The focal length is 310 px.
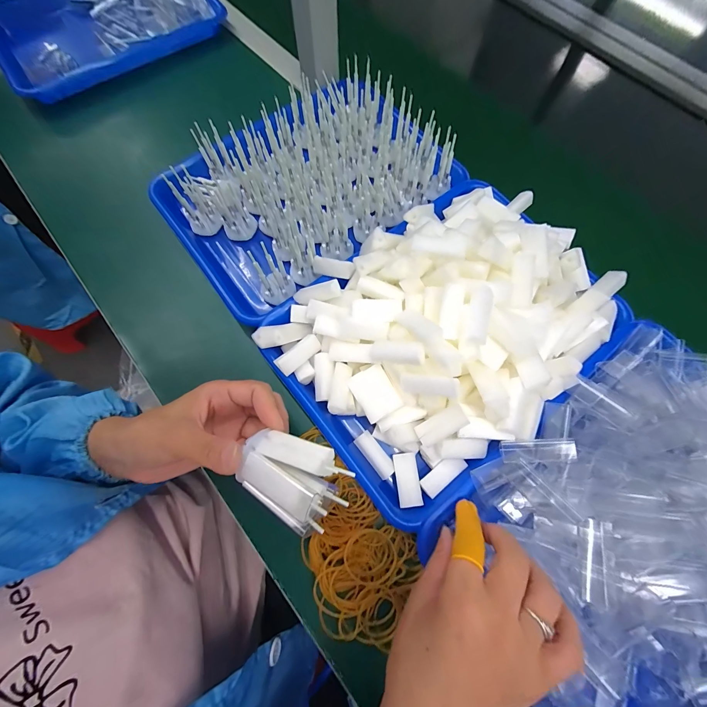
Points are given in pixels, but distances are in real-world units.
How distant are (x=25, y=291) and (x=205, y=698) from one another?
1015 millimetres

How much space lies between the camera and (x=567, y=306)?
12.10 inches

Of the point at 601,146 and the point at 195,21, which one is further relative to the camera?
the point at 601,146

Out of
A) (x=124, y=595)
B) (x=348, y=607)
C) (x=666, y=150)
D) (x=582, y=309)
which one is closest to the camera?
(x=124, y=595)

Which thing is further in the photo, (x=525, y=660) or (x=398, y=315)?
(x=398, y=315)

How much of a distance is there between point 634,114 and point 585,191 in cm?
25.4

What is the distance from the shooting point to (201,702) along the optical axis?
8.10 inches

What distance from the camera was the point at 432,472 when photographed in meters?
0.280

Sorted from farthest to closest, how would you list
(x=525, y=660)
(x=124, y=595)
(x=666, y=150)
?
(x=666, y=150), (x=124, y=595), (x=525, y=660)

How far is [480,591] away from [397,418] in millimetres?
130

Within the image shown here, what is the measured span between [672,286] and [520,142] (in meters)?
0.827

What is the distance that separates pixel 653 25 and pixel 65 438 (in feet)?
5.169

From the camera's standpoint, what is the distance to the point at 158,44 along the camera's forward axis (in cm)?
48.5

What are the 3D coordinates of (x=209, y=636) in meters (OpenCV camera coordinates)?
(-0.128, 0.251, 0.272)

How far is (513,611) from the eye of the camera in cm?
18.3

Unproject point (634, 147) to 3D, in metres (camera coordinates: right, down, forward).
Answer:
(0.980, -0.719, 1.070)

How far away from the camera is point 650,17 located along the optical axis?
33.38 inches

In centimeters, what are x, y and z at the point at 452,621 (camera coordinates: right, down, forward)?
(5.7, 15.5, 17.7)

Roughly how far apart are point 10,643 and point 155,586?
0.251 ft

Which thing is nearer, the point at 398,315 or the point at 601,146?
the point at 398,315

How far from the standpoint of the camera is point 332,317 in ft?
0.946

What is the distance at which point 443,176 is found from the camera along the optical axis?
0.375 metres

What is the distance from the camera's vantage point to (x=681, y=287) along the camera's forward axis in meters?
1.201
